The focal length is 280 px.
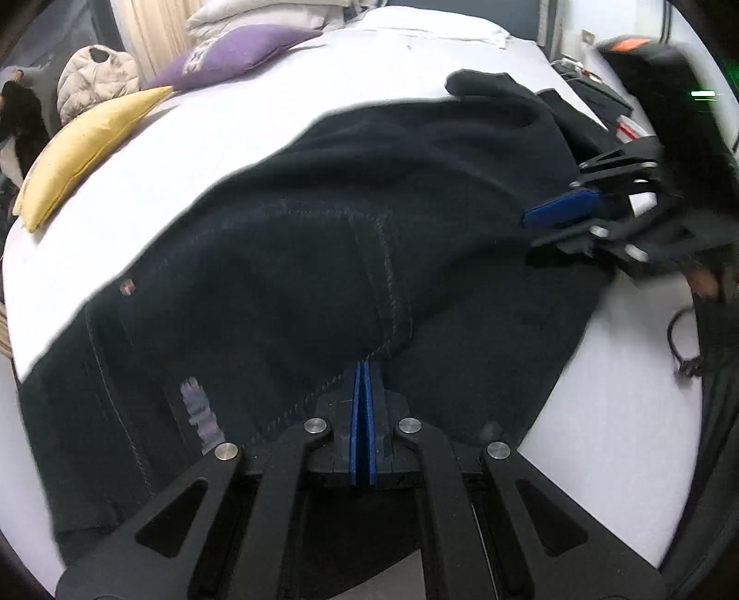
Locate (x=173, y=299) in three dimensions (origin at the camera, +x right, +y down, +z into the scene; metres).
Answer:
(-0.101, -0.001, 0.128)

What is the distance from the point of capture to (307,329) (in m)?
0.13

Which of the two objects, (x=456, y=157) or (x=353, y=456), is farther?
(x=456, y=157)

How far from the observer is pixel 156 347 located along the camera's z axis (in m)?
0.12

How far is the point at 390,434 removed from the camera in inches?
3.05

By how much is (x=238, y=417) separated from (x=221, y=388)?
0.057 ft

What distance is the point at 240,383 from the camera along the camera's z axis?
12.0cm

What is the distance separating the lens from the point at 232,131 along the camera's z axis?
0.28 meters

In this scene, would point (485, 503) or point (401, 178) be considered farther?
point (401, 178)

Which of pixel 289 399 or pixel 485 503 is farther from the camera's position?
pixel 289 399

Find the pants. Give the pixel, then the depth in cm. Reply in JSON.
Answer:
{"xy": [347, 240], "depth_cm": 14.8}

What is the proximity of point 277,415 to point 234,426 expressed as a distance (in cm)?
2.1

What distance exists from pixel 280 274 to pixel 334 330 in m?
0.04

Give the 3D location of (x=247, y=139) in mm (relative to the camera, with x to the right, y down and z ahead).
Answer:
(-128, -178, 260)

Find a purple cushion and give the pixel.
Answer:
(240, 51)

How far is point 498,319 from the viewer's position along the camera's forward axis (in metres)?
0.14

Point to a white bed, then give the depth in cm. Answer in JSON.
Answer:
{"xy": [416, 88], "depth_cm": 31.8}

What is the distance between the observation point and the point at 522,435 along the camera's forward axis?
11.3 cm

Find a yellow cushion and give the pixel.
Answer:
(88, 148)

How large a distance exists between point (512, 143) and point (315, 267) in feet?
0.63

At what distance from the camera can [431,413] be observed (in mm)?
118
